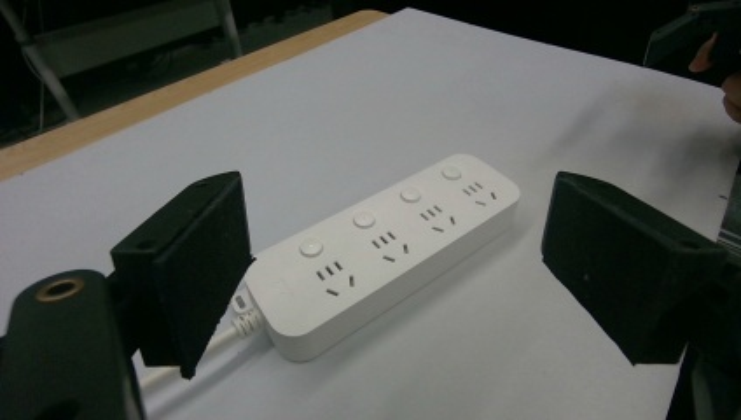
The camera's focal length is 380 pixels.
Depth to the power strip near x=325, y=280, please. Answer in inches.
About 9.1 inches.
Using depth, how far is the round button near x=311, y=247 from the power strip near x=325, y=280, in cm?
My estimate is 2.7 centimetres.
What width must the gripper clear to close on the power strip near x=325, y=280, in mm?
Around 73 millimetres across.
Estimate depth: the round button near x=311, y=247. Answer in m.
Depth: 0.248 metres.
